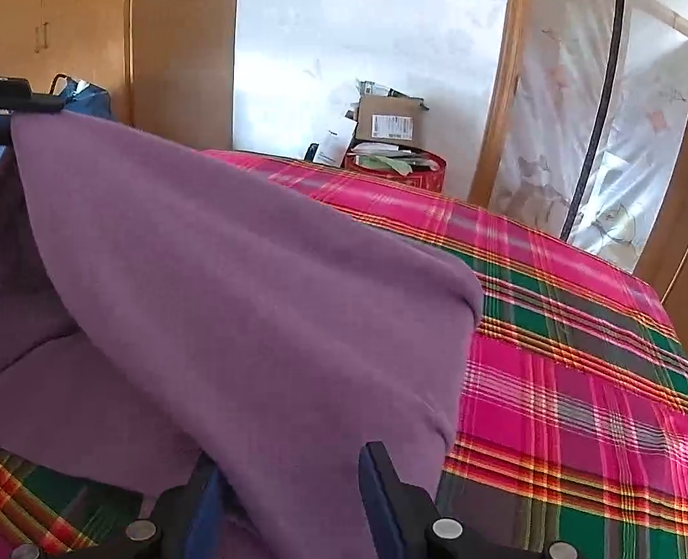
Input: Where along the depth axis is the point at (375, 62), counting from the camera? A rough figure will do.
Output: The scene depth at the point at (375, 62) is 127 centimetres.
Input: How far does the point at (504, 532) lie from the point of view of this shot? A rough figure will do.
Output: From where the picture was taken, the point at (504, 532) is about 17 centimetres away.
Input: Give the depth of the point at (554, 484) relative to the camera. A rough figure will do.
Output: In this image, the depth of the point at (554, 484) is roughly 19 centimetres.
Input: Of the two, the point at (525, 169) and the point at (481, 491), which one is farther back?
Output: Comparing how far the point at (525, 169) and the point at (481, 491) are from the camera, the farther is the point at (525, 169).
Input: Could you estimate how far the point at (527, 328) is from the camera? A rough figure will do.
Output: Seen from the camera, the point at (527, 328) lies at a depth of 32 centimetres.
Input: Camera distance of the point at (199, 43)? A rough figure will do.
Output: The depth of the point at (199, 43) is 116 centimetres.
